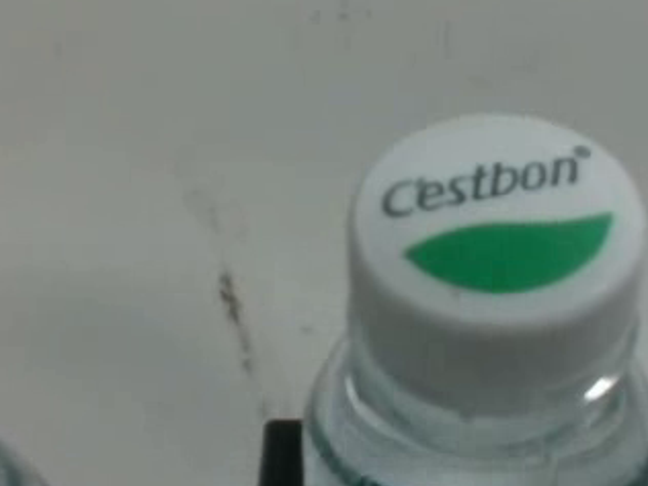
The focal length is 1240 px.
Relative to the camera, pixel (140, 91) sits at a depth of 46.3 centimeters.
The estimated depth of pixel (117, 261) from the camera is 41.5 centimeters.
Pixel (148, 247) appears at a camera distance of 41.9 centimeters.
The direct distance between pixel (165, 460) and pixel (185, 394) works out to 2.3 centimeters.
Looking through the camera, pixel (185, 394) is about 38.5 centimeters away.
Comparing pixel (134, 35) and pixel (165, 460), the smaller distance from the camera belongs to pixel (165, 460).
